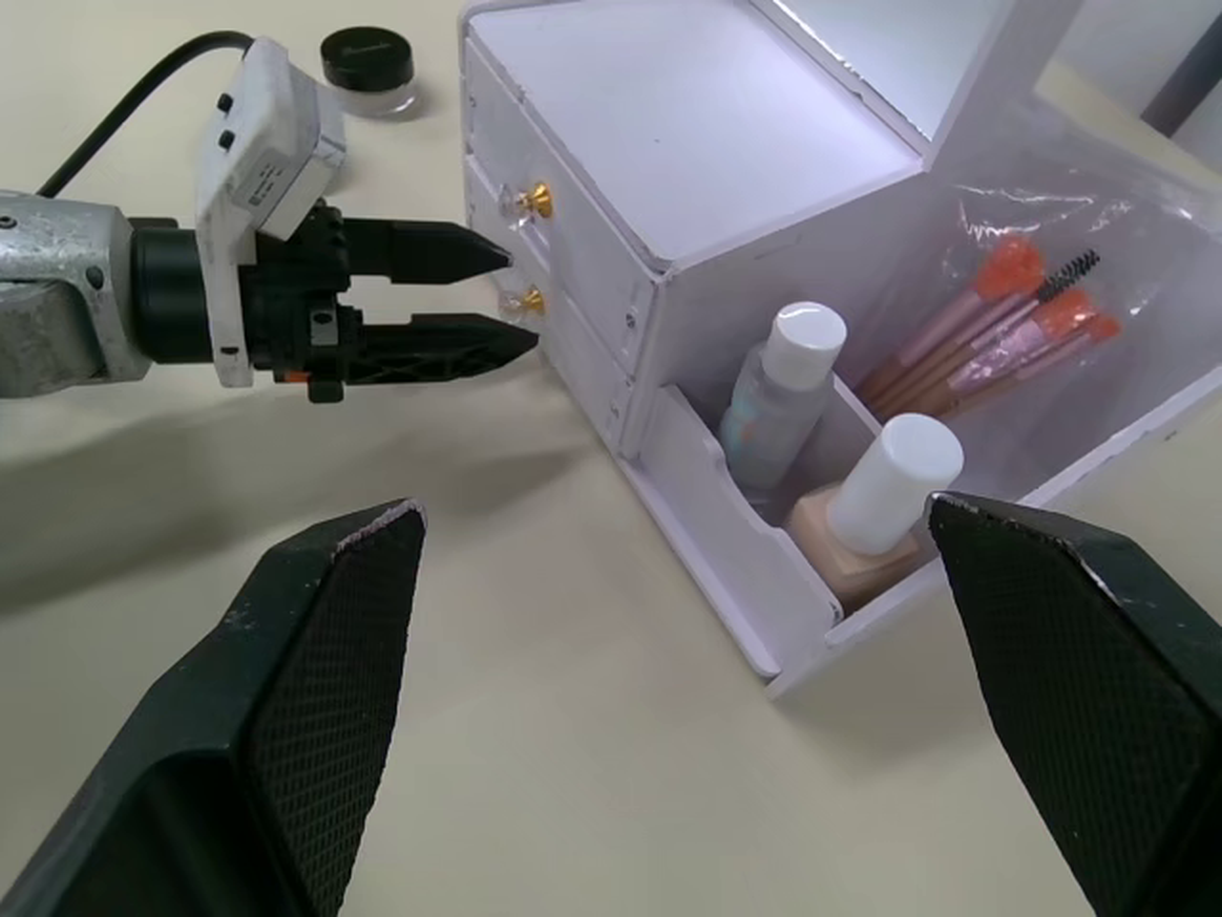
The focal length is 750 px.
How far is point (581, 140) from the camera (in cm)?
26.1
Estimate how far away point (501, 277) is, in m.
0.36
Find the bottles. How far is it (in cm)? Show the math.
Location: (781, 392)
Edges: (739, 372), (819, 418)
Size in pixels = sqrt((819 - 739)**2 + (418 - 372)**2) = 92 px
Physical size ~ 3.1 cm
Depth = focal length * physical size / size in pixels = 750 * 3.1 / 92 = 25.3 cm
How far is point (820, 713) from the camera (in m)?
0.29
